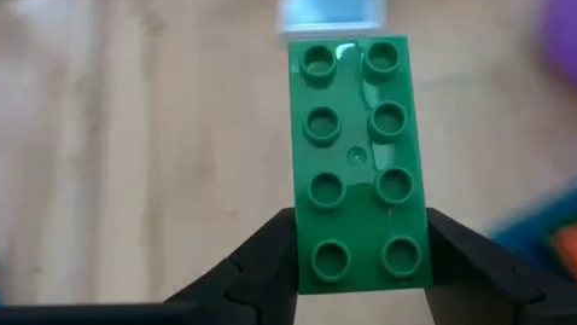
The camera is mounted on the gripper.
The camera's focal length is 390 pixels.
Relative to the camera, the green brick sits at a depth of 9 cm.
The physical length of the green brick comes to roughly 6 cm.
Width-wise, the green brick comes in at 3 cm.
